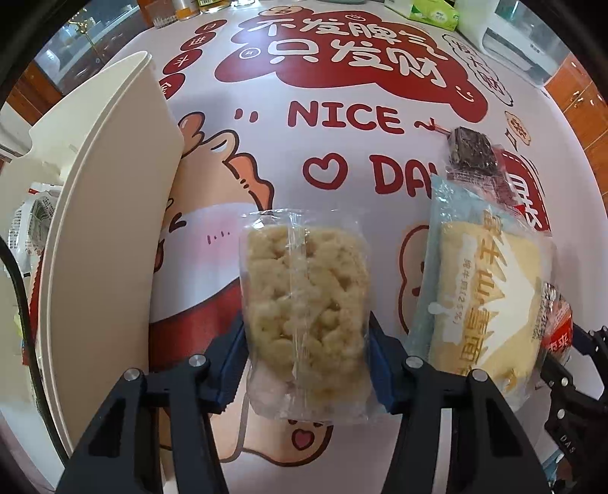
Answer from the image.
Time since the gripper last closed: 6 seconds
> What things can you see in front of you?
I can see wrapped snacks, a white bin, a printed tablecloth with Chinese lettering, and black gripper fingers.
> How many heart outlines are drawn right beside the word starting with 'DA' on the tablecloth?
There is one heart outline beside it.
> depth check: the surface at (234, 275) vs the white bin at (103, 228), which is farther
Tell me briefly.
That would be the surface at (234, 275).
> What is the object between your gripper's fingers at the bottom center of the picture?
A lumpy, pale snack in clear wrapping
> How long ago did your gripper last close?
6 seconds ago
